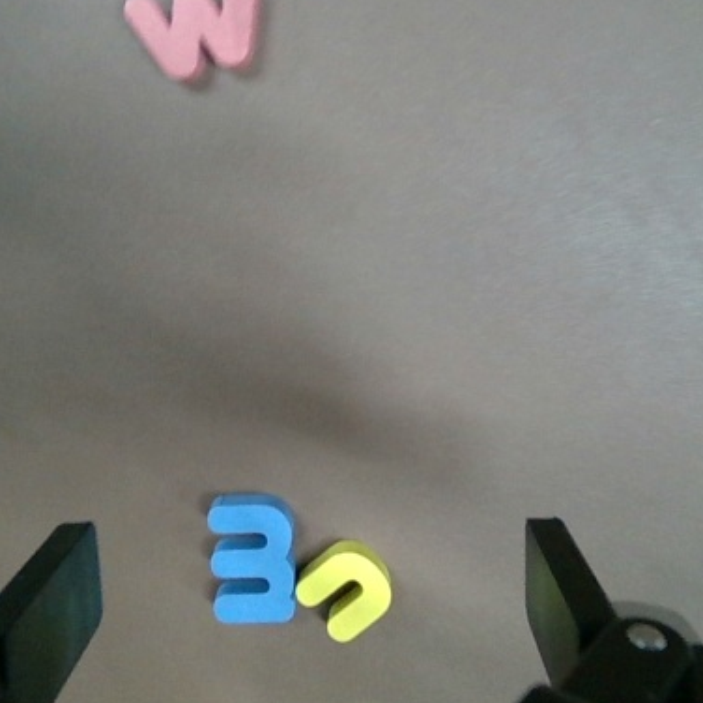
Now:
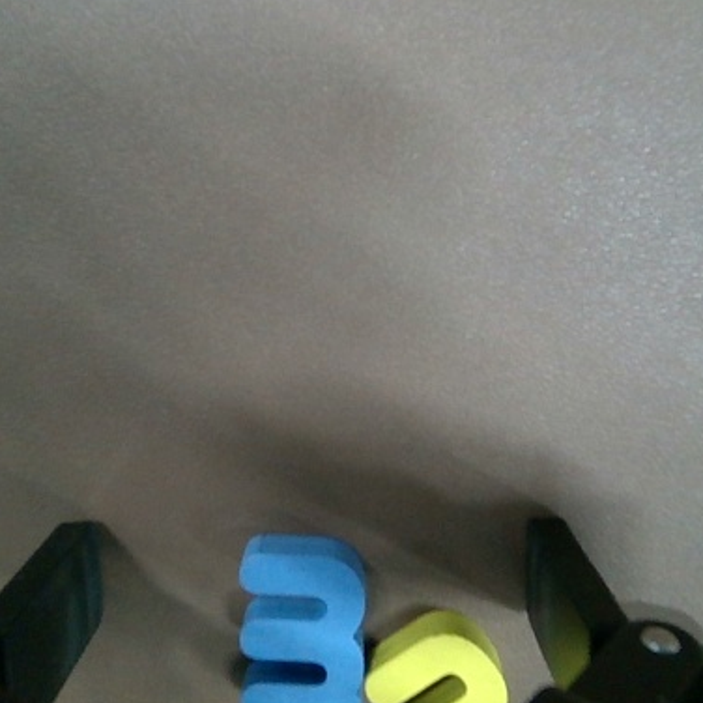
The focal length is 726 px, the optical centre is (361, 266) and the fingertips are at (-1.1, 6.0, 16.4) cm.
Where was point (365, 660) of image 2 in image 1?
[295, 574]
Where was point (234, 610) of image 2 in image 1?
[206, 547]
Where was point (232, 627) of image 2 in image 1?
[205, 557]
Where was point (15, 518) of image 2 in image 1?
[58, 495]
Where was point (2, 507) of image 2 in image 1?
[49, 488]
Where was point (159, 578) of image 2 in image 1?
[156, 526]
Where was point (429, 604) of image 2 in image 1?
[338, 537]
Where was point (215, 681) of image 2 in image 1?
[196, 597]
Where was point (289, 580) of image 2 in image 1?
[241, 523]
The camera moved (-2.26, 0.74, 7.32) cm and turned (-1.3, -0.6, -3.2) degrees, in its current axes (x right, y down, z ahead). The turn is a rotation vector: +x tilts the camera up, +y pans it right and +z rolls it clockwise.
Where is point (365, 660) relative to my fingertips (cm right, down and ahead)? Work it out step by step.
In image 1: (295, 574)
Lens distortion: small
Without the rotation = (295, 574) rotated by (1.3, 0.6, 3.2) degrees = (287, 551)
Shift in y = 551 - 660 = -109 px
Pixels from centre = 551 - 266 = 285 px
Depth = (focal length * move down - pixels from centre * move ahead) / shift = (726 * 0.74 - 285 * 7.32) / (-109) = (537.24 - 2086.2) / (-109) = -1548.96 / (-109) = 14.2 cm
Right of the camera = (x - centre x) * depth / focal length = (365 - 361) * 14.2 / 726 = 0.1 cm
Down from the camera = (y - centre y) * depth / focal length = (660 - 266) * 14.2 / 726 = 7.7 cm
Offset = (right, down, depth) - fingertips = (0.1, 7.7, 14.2) - (-1.1, 6.0, 16.4) = (1.2, 1.7, -2.2) cm
Between the fingers? maybe
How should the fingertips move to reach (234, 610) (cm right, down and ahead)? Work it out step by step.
In image 1: (206, 547)
Lens distortion: small
Without the rotation = (206, 547) rotated by (1.3, 0.6, 3.2) degrees = (200, 519)
Shift in y = 519 - 610 = -91 px
Pixels from centre = 519 - 266 = 253 px
Depth = (focal length * move down - pixels from centre * move ahead) / shift = (726 * 0.74 - 253 * 7.32) / (-91) = (537.24 - 1851.96) / (-91) = -1314.72 / (-91) = 14.4 cm
Right of the camera = (x - centre x) * depth / focal length = (234 - 361) * 14.4 / 726 = -2.5 cm
Down from the camera = (y - centre y) * depth / focal length = (610 - 266) * 14.4 / 726 = 6.8 cm
Offset = (right, down, depth) - fingertips = (-2.5, 6.8, 14.4) - (-1.1, 6.0, 16.4) = (-1.4, 0.8, -2.0) cm
Between the fingers? yes
